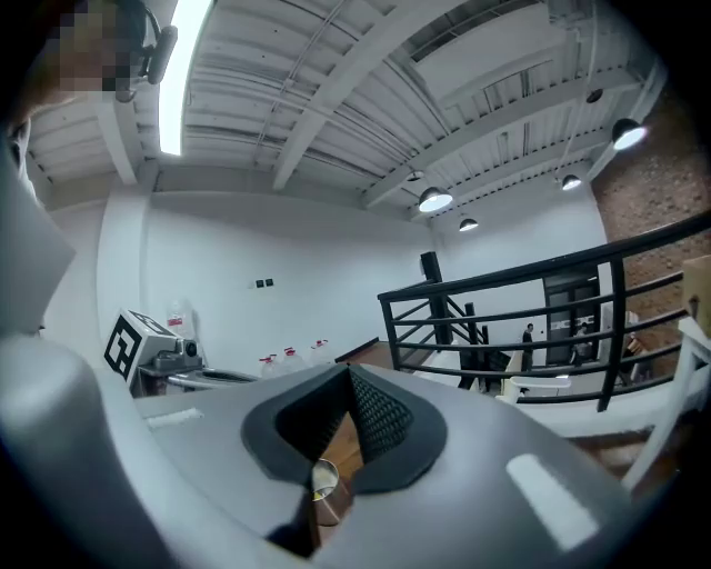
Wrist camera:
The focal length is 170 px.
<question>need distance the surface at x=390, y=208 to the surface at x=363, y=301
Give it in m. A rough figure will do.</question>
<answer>2.7 meters</answer>
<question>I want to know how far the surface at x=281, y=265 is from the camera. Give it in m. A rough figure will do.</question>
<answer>2.2 meters</answer>
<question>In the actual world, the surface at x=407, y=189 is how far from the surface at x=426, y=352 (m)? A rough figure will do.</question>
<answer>3.5 meters</answer>
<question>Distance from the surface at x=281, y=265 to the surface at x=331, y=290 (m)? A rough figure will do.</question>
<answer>0.9 meters</answer>
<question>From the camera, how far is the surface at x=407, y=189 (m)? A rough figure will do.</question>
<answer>3.6 meters</answer>
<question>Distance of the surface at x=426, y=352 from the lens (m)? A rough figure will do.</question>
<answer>1.6 meters</answer>
